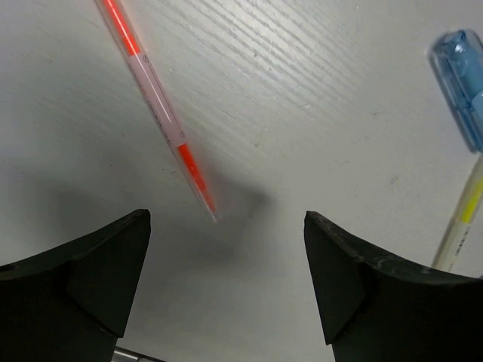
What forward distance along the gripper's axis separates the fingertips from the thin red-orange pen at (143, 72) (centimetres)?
About 5.4 cm.
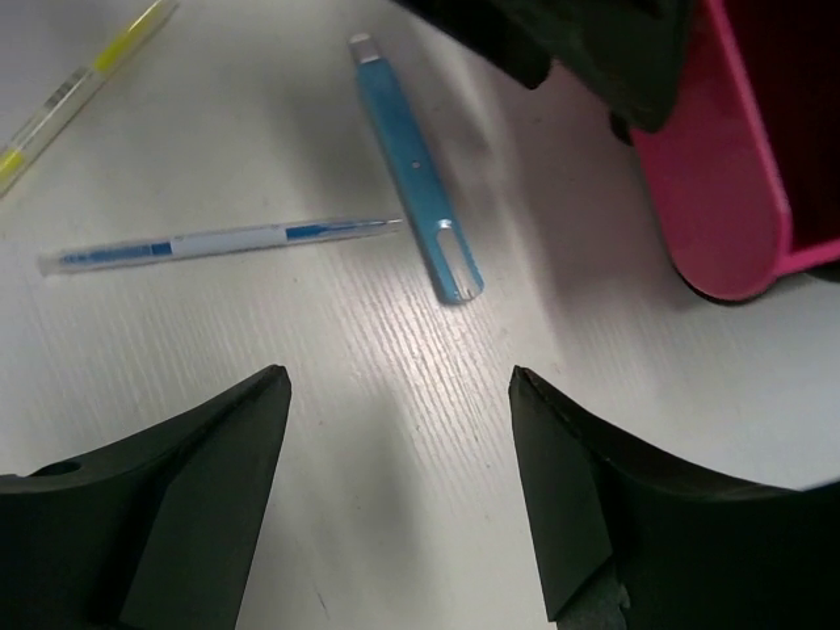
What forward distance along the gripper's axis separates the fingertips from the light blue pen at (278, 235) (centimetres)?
About 9.4 cm.
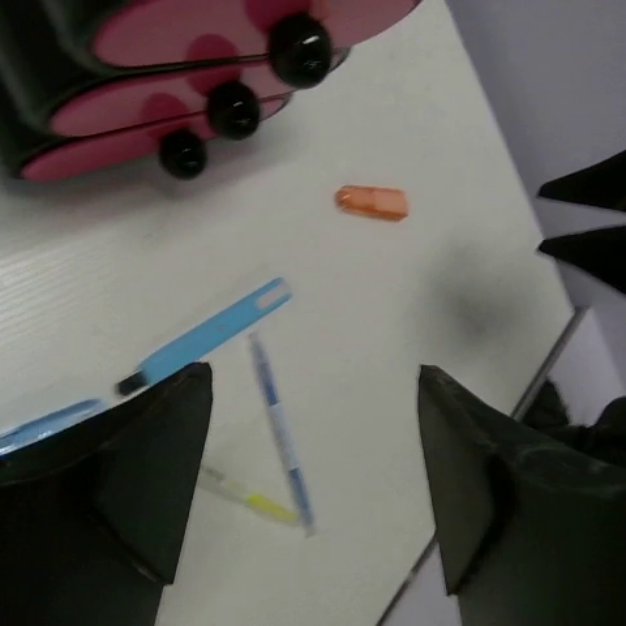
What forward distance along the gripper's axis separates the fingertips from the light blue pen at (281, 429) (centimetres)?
About 8.9 cm.
